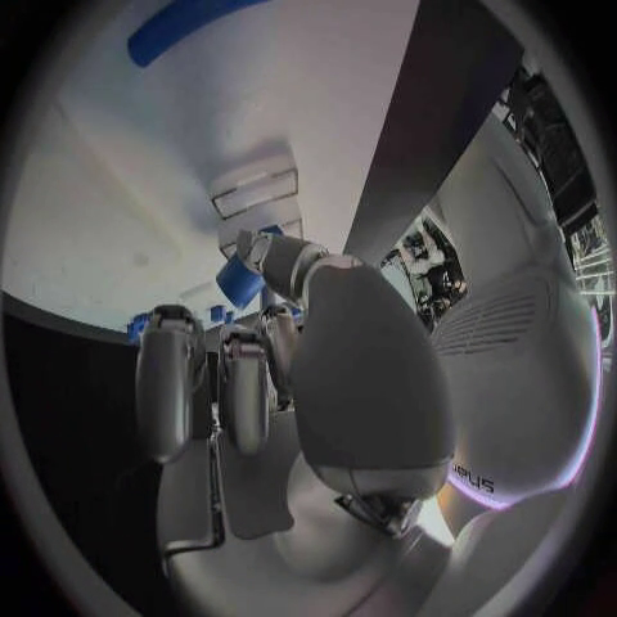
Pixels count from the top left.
How much distance lies between the point at x=280, y=207 and the point at x=259, y=151, point to point?
(A) 18 mm
(B) 37 mm
-> B
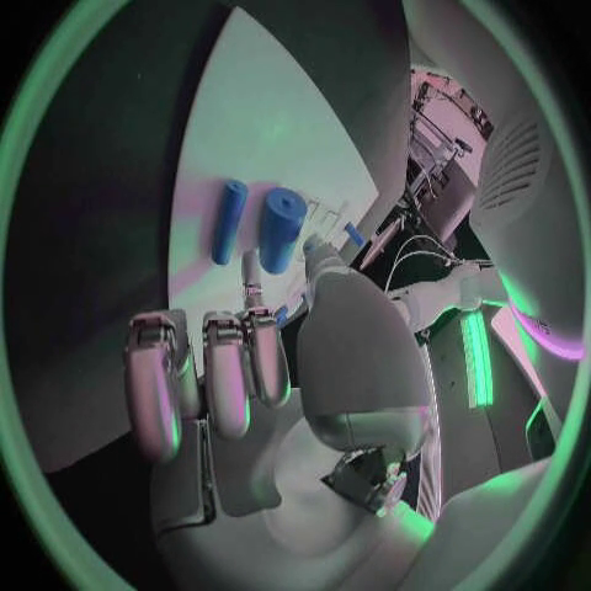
How much distance lies between the thinner blue cylinder @ x=229, y=221 and the point at x=345, y=152, point to point?
(A) 70 mm
(B) 143 mm
-> B
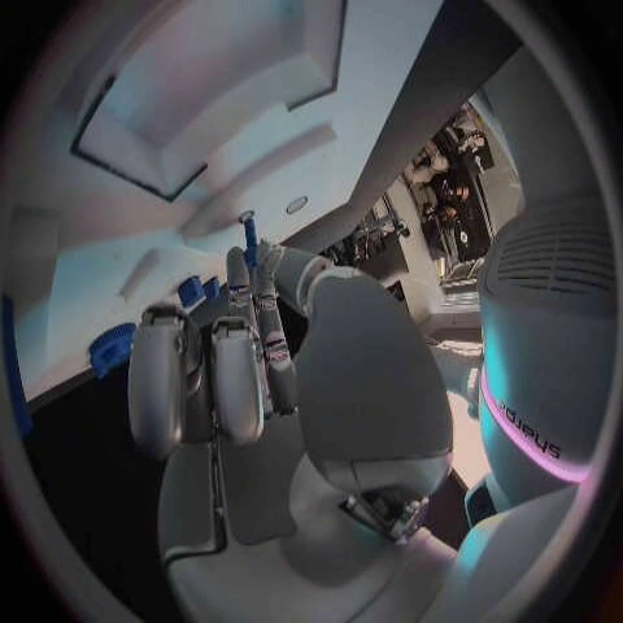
How much distance lies between the point at x=265, y=229 and the point at x=312, y=135, point to point?
(A) 94 mm
(B) 434 mm
(C) 202 mm
-> A
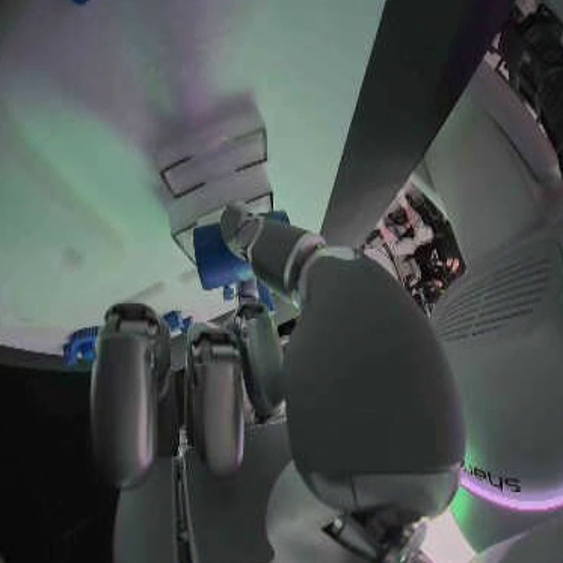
How much distance lies between the point at x=426, y=169 and the point at x=298, y=189, point to point?
(A) 256 mm
(B) 175 mm
(C) 119 mm
-> A
